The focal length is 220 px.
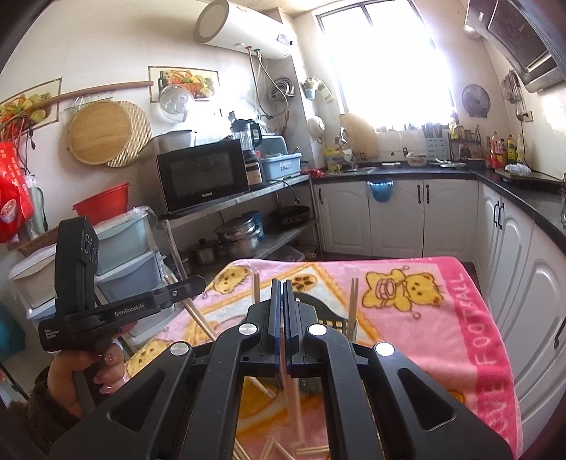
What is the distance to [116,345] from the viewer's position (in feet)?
0.426

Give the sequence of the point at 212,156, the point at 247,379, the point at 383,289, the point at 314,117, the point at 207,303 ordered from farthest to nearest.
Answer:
the point at 314,117 > the point at 212,156 > the point at 207,303 > the point at 383,289 > the point at 247,379

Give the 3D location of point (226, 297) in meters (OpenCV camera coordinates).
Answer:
(-0.160, 0.192, 0.612)

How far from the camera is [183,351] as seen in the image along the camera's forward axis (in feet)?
0.212

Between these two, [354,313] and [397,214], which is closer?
[354,313]

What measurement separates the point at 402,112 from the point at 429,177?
0.876 meters

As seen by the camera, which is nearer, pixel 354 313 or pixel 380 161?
pixel 354 313

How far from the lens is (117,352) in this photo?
4.99 inches

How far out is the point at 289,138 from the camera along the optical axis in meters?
1.885

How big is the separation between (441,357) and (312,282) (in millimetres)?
405

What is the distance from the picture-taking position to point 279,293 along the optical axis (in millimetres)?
112

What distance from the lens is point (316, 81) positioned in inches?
66.34

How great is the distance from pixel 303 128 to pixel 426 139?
44.12 inches

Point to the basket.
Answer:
[322, 308]

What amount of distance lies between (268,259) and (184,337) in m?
1.000

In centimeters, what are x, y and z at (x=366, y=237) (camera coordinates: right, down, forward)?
(65.3, 3.5, 156.8)

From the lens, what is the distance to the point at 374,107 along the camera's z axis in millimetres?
1686

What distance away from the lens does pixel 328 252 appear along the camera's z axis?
1829mm
